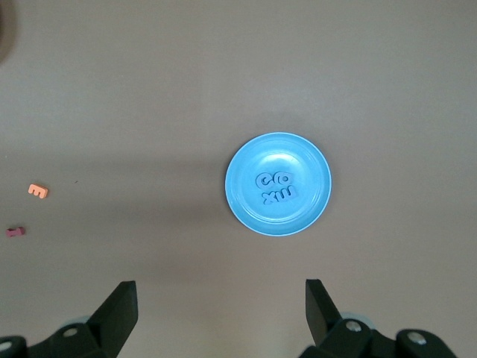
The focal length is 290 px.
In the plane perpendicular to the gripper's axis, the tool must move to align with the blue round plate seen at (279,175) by 3.5 inches right and 0.9 inches up.
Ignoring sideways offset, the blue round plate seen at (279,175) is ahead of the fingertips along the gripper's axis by 15.4 inches.
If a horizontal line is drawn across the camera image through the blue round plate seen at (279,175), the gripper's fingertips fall below it.
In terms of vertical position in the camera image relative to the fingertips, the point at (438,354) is further down.
